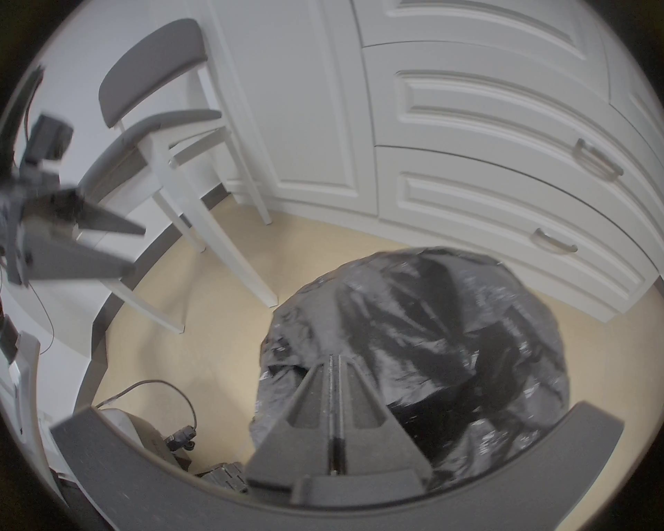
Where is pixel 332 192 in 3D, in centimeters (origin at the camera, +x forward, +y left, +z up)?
(46.4, -0.4, 20.1)

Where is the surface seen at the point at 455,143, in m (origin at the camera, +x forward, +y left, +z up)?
(0.220, -0.204, 0.201)

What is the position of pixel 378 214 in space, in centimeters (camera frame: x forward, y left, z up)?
(44.1, -12.1, 13.3)

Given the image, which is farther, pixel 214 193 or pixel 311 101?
pixel 214 193

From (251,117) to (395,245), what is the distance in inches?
21.35

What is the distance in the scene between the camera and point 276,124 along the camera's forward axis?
37.3 cm

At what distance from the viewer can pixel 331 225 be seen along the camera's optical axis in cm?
58.4

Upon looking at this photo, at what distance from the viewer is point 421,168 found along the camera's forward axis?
290 millimetres

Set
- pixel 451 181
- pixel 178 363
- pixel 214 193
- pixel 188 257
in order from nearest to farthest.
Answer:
1. pixel 451 181
2. pixel 178 363
3. pixel 188 257
4. pixel 214 193

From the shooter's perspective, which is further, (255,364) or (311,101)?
(255,364)

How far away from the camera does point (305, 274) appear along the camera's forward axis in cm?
48.4

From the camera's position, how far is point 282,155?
0.447 metres

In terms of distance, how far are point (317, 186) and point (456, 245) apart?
0.395 meters

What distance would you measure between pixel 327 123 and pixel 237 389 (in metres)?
0.604

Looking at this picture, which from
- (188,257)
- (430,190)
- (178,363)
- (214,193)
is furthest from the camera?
(214,193)

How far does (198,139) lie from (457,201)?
679mm

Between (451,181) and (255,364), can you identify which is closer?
(451,181)

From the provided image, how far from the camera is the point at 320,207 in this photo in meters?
0.549

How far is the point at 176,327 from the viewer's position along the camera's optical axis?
413mm

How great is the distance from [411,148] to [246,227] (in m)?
0.662

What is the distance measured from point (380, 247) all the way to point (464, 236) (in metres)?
0.219

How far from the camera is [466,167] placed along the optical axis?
0.238m

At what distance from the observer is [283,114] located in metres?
0.340
